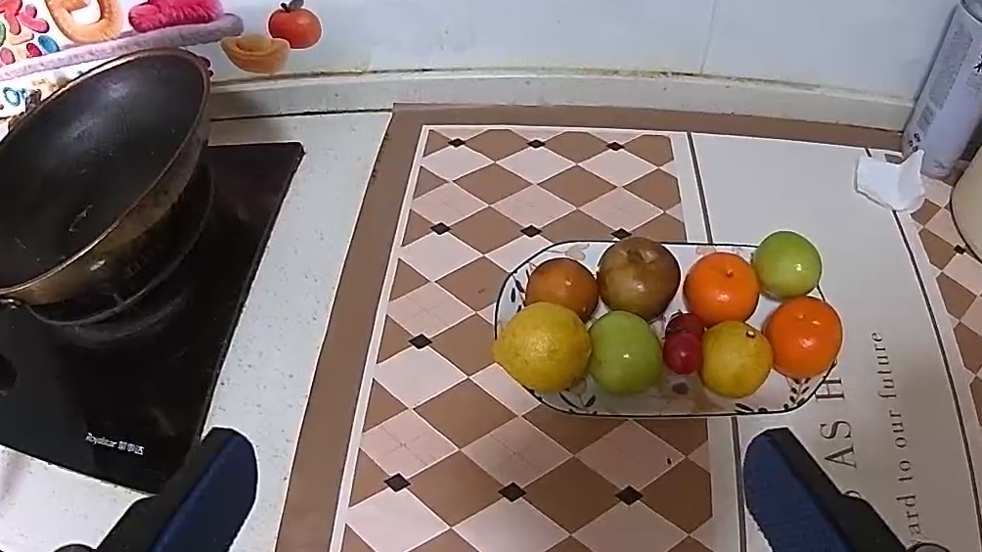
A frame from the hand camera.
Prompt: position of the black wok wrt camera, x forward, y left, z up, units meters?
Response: 0.537, 0.446, 0.085

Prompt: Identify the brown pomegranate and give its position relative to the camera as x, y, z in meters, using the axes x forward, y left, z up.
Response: 0.437, -0.105, -0.015

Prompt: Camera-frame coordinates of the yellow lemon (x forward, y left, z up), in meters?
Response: 0.390, -0.030, -0.058

